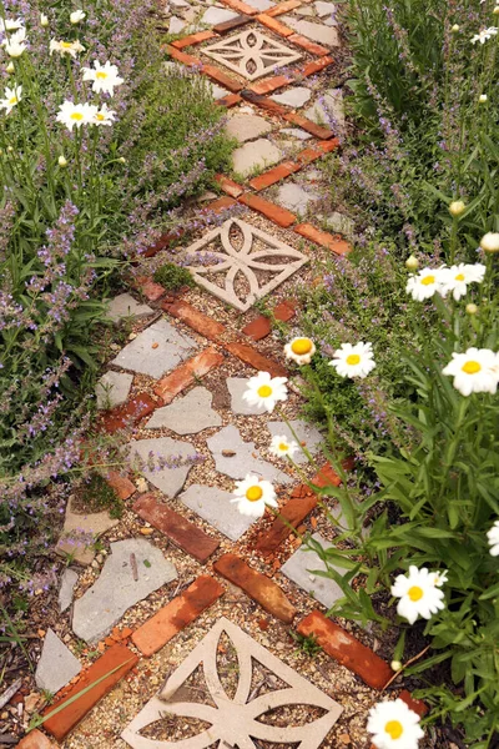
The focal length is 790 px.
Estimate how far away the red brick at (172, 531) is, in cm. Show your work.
Edges: (136, 500), (212, 554)
True span: about 33.2 cm
Span in the image = sqrt((212 - 136)^2 + (554 - 500)^2) = 93 px
Distance from the camera = focal length * true span / span in the image = 790 * 33.2 / 93 = 282.0 cm
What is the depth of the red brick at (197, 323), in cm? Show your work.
Edges: (163, 302), (222, 340)
True span: about 31.6 cm
Span in the image = sqrt((222 - 163)^2 + (340 - 302)^2) = 70 px
Distance from the camera = focal length * true span / span in the image = 790 * 31.6 / 70 = 356.6 cm
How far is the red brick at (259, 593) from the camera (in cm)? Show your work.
Edges: (219, 557), (295, 616)
True span: about 32.1 cm
Span in the image = sqrt((295 - 219)^2 + (616 - 557)^2) = 96 px
Distance from the camera = focal length * true span / span in the image = 790 * 32.1 / 96 = 264.2 cm
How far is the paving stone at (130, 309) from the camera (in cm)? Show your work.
Edges: (106, 315), (151, 308)
True span: about 20.5 cm
Span in the image = sqrt((151 - 106)^2 + (315 - 308)^2) = 46 px
Distance from the camera = focal length * true span / span in the image = 790 * 20.5 / 46 = 352.1 cm
